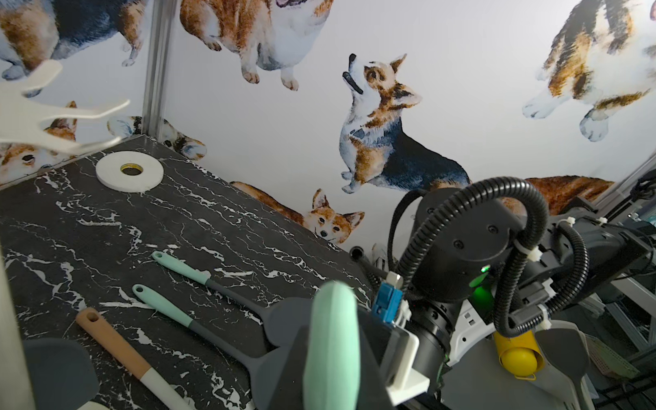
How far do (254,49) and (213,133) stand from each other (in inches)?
9.51

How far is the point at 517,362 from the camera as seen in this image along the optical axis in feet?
2.174

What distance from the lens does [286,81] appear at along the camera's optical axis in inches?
24.37

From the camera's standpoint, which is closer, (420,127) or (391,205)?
(420,127)

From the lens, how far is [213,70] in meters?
0.647

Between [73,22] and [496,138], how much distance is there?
81.8 cm

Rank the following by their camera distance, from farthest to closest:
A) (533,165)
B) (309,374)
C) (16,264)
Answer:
(533,165)
(16,264)
(309,374)

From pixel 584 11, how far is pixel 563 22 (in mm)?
28

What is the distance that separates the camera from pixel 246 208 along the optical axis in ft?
2.257

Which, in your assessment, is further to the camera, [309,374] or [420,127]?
[420,127]

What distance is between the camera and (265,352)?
1.566 ft

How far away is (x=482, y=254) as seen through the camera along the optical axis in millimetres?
168

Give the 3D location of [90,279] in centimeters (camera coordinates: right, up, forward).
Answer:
(-36.6, -10.6, 43.2)

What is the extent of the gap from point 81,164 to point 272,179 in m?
0.401

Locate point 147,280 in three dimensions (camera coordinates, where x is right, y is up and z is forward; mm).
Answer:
(-302, -116, 469)

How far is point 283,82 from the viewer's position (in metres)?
0.622

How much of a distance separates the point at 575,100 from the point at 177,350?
78.2cm

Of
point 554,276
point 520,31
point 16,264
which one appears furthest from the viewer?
point 520,31

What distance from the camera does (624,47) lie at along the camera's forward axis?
0.432m

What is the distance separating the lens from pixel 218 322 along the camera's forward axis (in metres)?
0.475

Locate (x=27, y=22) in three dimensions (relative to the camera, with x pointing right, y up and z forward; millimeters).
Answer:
(-460, 263, 403)

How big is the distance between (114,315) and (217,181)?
1.188 feet

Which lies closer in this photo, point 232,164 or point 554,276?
point 554,276
